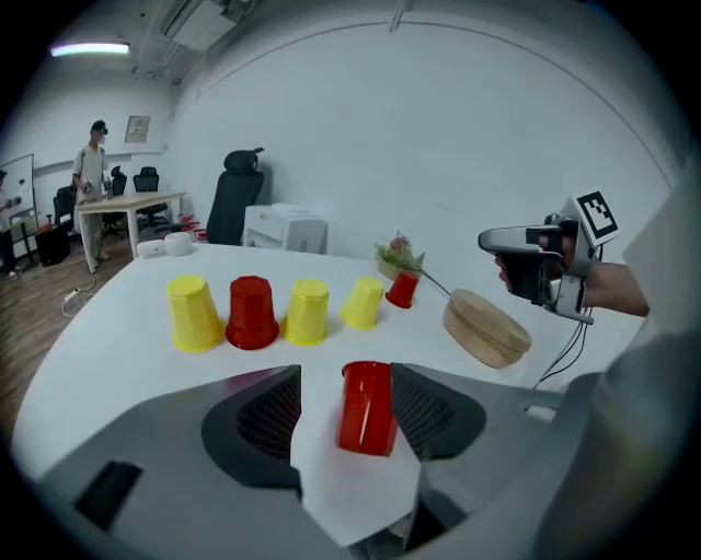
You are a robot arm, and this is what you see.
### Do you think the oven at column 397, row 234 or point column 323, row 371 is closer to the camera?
oven not found

### How far apart, point to point, are the upside-down red cup at column 366, row 408 and point column 397, row 372?
6.0 centimetres

### How far away does the round wooden board sit from the point where this was shot?
26.6 centimetres

### Give the depth of point column 268, row 247 relative to the camera.
68.9 centimetres

